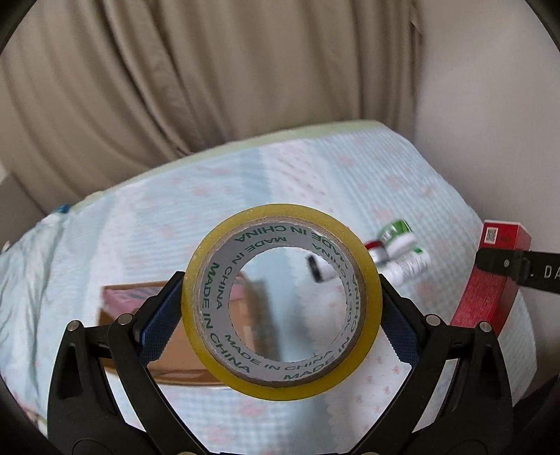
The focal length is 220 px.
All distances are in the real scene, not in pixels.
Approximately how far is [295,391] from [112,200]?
3.029 ft

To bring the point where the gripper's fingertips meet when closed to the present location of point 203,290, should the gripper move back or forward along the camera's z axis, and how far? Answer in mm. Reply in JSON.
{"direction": "back", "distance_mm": 35}

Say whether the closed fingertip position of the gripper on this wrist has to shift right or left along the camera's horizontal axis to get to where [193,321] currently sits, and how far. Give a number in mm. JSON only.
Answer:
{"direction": "left", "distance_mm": 41}

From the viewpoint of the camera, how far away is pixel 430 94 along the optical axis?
56.3cm

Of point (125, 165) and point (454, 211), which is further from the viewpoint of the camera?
point (125, 165)

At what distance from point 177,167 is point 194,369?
2.147 ft

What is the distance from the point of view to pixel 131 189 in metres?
0.690

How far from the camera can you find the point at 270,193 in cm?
55.0

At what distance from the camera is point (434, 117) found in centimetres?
59.3

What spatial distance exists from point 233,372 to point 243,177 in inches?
22.25

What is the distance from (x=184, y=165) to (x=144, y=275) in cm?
42.5

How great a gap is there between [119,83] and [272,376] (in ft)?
2.777

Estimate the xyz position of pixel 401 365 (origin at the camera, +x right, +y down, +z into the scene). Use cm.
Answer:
(20.4, 25.2, 25.2)

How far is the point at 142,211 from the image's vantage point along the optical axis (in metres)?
0.594

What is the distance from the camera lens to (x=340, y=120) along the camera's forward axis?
0.779 m

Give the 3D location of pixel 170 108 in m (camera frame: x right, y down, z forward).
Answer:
(-0.387, -0.375, 0.626)

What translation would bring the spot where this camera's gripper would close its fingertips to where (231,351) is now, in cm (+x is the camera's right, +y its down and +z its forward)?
(-2.3, 3.2, -4.2)

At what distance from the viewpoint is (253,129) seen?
0.753 metres

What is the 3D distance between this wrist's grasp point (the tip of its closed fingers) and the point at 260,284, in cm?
29.2

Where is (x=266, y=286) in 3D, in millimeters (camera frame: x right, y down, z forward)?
(-26, 137, 398)

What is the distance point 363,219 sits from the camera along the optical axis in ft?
1.494

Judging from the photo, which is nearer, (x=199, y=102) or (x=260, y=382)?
(x=260, y=382)

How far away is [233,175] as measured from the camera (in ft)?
2.033

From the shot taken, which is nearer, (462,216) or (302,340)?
(302,340)

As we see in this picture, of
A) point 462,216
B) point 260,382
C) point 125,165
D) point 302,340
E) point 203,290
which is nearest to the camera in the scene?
point 260,382

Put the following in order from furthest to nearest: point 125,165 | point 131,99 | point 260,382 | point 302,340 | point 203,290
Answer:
point 125,165, point 131,99, point 302,340, point 203,290, point 260,382

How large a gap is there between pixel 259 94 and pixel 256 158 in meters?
0.234
